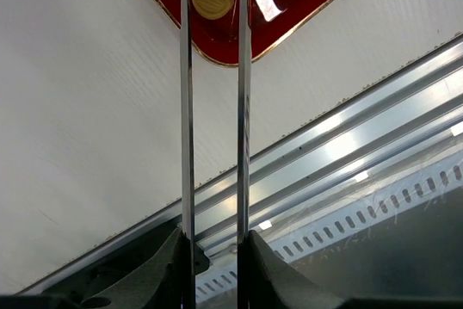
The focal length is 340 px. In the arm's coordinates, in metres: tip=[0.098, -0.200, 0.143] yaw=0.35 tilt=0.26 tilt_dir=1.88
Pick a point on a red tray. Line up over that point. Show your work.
Red tray: at (282, 9)
Where the gripper would land: (214, 118)
Error right in the picture ≈ 0.043 m
Error up in the picture ≈ 0.076 m
Picture right, in the arm's axes = (cos(yaw), sin(yaw)) = (cos(0.35), sin(0.35)) = (0.939, 0.343)
Picture up, in the arm's axes = (-sin(yaw), cos(yaw)) = (-0.343, 0.939)
Move = error right × picture right + error up × picture up = 0.043 × (0.939, 0.343) + 0.076 × (-0.343, 0.939) = (0.014, 0.086) m
New position = tip + move = (0.098, -0.200) + (0.014, 0.086) = (0.112, -0.114) m
Distance to move = √(0.014² + 0.086²) = 0.087 m
Lined up already (within 0.02 m)? 0.087 ≥ 0.02, so no
